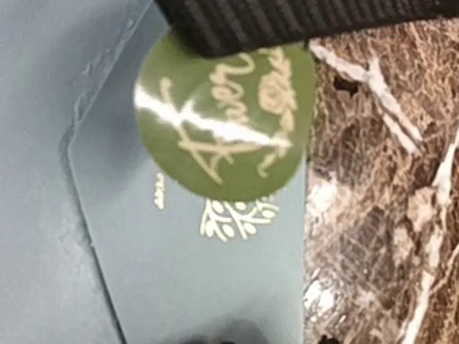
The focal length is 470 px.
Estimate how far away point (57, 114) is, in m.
0.094
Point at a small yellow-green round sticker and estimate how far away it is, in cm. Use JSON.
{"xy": [224, 123], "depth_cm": 6.4}
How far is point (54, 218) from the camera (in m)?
0.088
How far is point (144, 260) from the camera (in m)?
0.093
